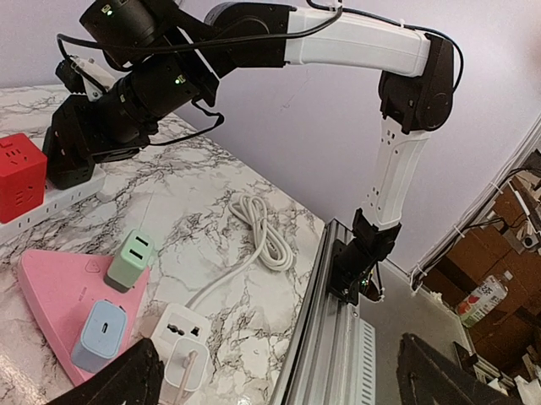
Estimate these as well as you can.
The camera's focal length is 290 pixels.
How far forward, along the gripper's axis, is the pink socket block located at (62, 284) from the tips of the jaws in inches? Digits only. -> 3.2
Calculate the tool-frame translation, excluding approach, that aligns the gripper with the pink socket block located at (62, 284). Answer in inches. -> 7.0 left, then 1.9 down
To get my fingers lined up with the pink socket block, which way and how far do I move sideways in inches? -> 7.0 left
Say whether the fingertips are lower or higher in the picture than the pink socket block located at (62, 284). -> lower
